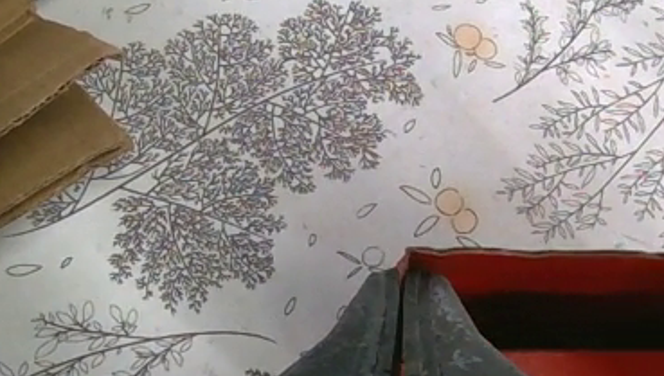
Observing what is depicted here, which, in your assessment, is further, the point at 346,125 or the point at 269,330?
the point at 346,125

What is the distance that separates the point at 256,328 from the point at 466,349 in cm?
14.0

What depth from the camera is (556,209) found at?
0.835 ft

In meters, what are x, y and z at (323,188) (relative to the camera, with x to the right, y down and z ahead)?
(-0.002, 0.000, 0.246)

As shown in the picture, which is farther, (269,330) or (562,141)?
(562,141)

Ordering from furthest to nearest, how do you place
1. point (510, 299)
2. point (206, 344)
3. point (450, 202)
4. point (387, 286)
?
point (450, 202), point (206, 344), point (510, 299), point (387, 286)

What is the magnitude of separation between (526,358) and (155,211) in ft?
0.42

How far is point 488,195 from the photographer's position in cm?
25.2

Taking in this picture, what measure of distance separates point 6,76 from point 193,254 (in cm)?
7.0

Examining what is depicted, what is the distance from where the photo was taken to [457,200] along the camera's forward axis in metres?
0.25

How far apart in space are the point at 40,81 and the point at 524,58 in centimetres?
15.9

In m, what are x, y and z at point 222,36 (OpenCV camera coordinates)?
(-0.034, -0.049, 0.256)

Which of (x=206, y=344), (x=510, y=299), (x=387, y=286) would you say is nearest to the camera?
(x=387, y=286)

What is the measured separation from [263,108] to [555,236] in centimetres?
10.4

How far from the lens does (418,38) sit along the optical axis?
0.27 meters

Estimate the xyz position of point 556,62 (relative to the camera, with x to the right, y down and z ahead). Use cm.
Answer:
(8.1, -4.5, 27.0)

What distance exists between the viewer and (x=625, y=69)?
0.899 ft

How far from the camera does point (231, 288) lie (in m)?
0.23

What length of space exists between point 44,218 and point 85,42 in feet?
0.20

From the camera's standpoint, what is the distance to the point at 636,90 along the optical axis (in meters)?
0.27

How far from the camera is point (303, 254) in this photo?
23.9 centimetres

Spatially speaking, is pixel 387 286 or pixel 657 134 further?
pixel 657 134

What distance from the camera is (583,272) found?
0.15m
